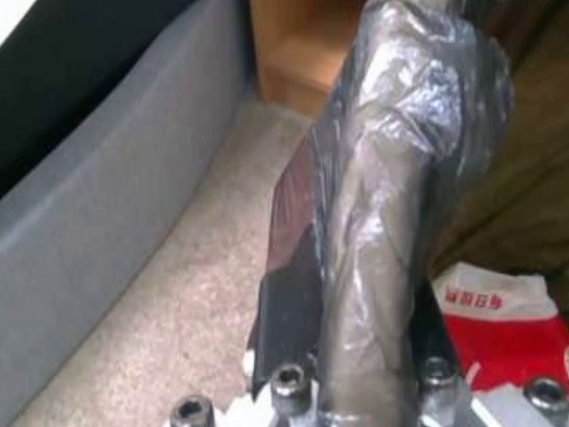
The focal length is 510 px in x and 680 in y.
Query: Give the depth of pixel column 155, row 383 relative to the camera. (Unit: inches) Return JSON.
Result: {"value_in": 26.3}
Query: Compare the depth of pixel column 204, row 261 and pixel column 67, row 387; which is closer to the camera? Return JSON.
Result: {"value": "pixel column 67, row 387"}
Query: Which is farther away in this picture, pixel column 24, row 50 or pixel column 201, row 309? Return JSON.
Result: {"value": "pixel column 201, row 309"}
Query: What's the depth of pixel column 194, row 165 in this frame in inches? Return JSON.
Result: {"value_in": 32.6}
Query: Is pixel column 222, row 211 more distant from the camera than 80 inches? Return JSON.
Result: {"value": false}
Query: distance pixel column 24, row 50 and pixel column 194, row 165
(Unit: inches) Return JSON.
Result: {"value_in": 12.6}
